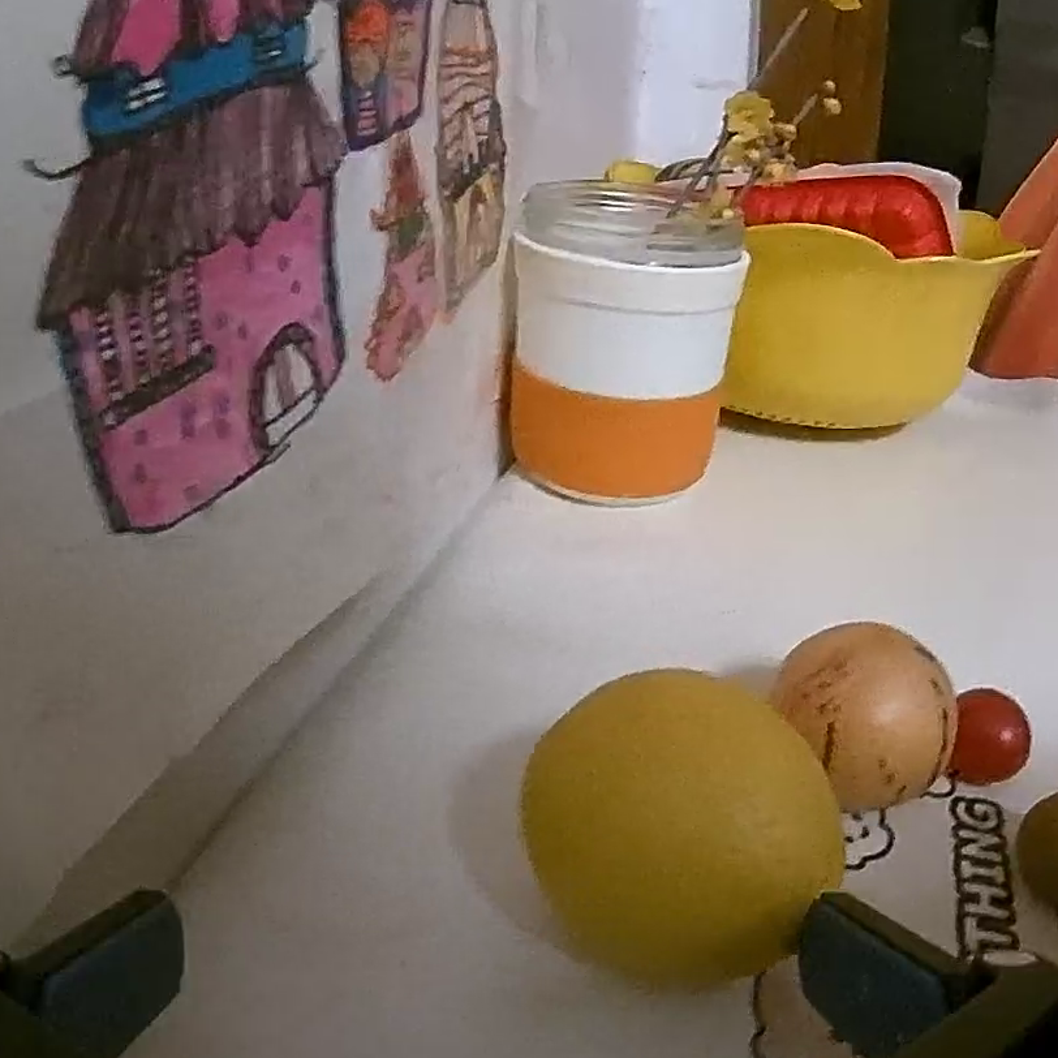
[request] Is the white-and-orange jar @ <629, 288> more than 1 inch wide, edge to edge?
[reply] yes
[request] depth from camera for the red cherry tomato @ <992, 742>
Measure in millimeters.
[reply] 217 millimeters
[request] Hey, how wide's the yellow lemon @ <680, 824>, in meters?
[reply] 0.053 meters
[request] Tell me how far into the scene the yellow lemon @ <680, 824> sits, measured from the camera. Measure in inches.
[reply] 6.1 inches
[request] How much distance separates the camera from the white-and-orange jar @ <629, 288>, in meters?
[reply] 0.295 meters
